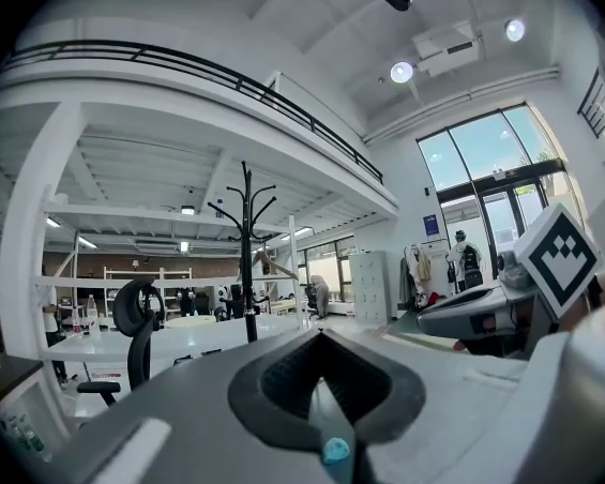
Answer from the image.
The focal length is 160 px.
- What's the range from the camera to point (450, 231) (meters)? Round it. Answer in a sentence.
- It's about 2.9 metres away.
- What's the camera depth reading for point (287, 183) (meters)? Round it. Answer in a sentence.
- The camera is 2.5 metres from point (287, 183).
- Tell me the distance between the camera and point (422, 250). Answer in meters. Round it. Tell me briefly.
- 3.0 metres or so.
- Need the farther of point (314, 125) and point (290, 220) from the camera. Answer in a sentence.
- The farther one is point (314, 125).
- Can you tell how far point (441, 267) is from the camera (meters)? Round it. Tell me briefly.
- Looks like 2.8 metres.
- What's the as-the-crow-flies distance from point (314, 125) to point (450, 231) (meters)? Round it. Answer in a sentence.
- The distance is about 3.7 metres.
